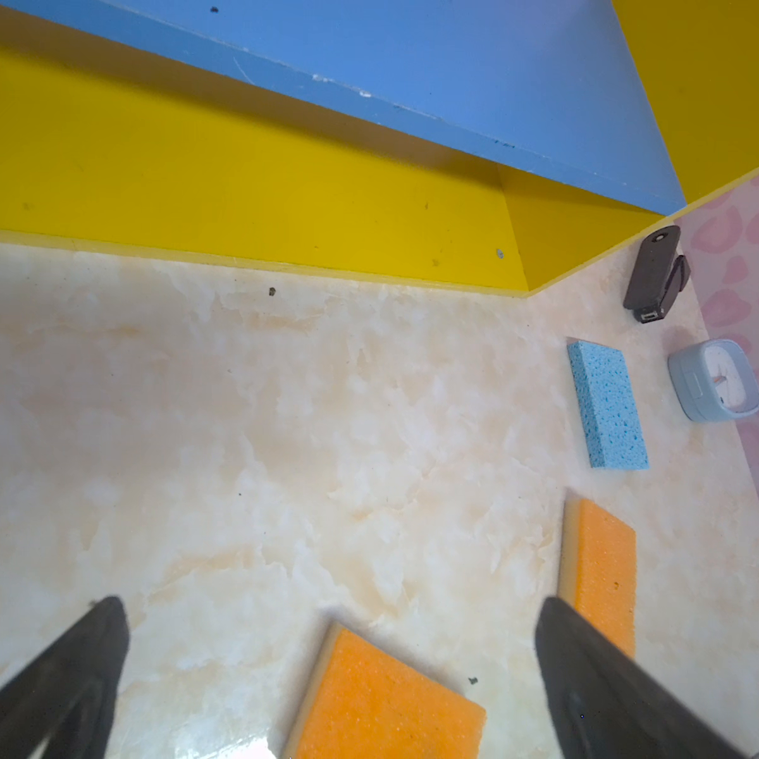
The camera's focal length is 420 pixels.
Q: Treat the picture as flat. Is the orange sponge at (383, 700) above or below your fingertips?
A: below
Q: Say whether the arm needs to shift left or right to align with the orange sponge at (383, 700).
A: right
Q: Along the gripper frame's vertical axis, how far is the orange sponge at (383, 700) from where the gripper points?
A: down: 0.171 m
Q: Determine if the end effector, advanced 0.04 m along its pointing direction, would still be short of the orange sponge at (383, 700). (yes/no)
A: yes
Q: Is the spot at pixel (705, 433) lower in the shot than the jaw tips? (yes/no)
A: no
